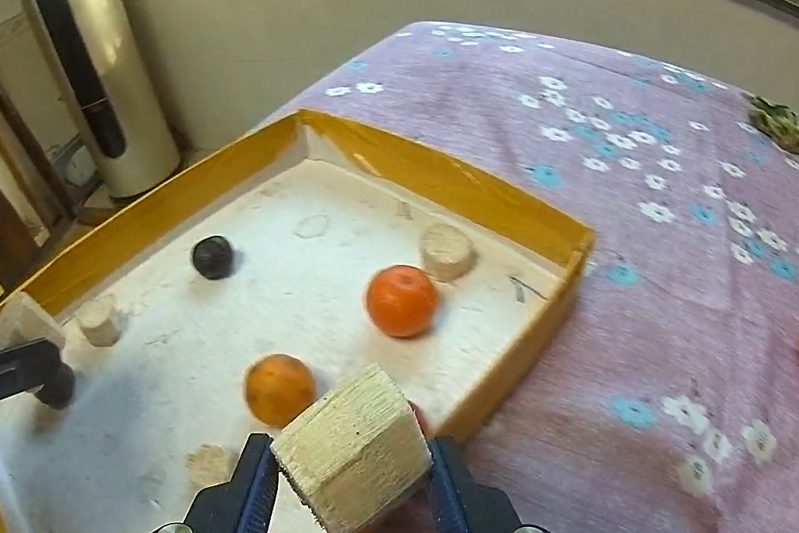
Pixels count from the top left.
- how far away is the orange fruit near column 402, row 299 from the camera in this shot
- Around 21.7 centimeters
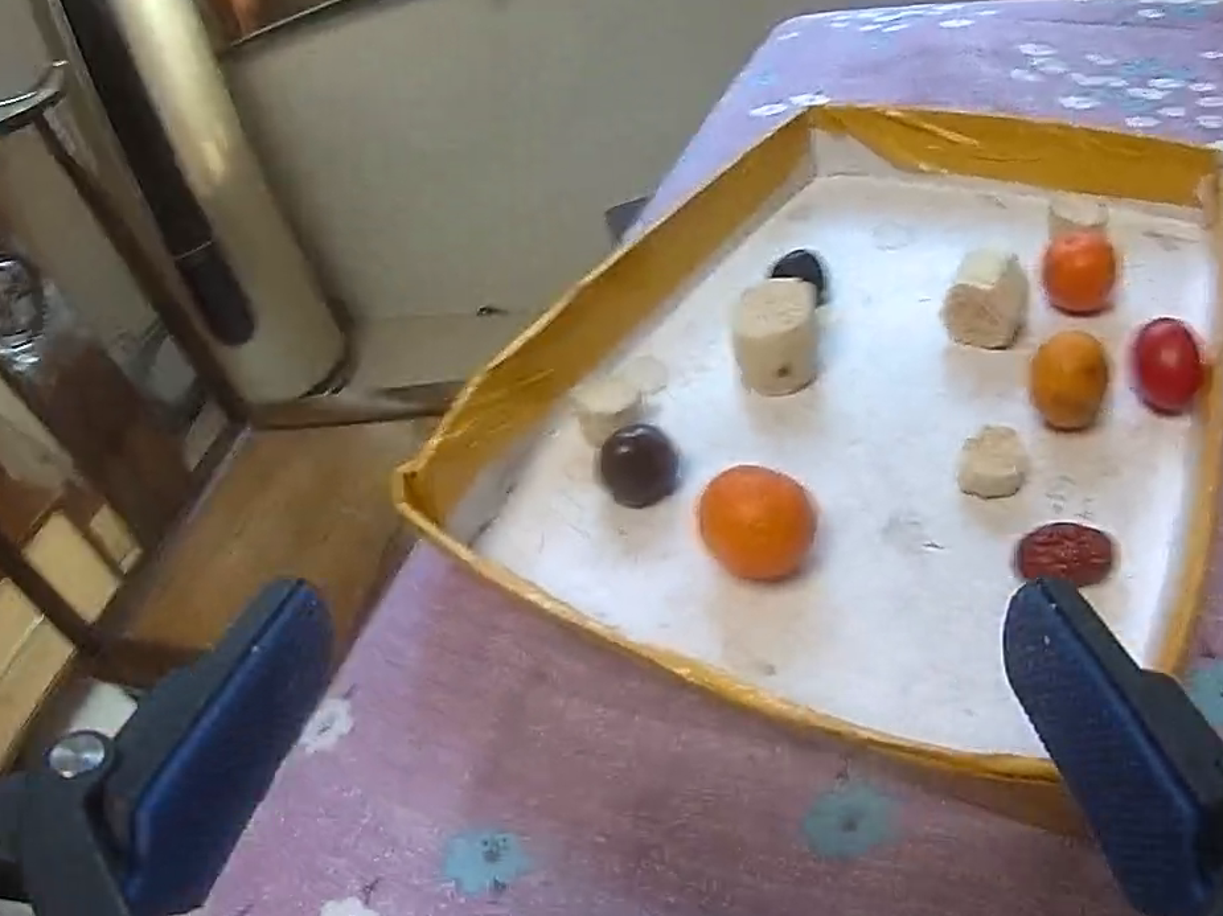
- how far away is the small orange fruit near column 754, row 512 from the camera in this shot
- Around 22.4 centimeters
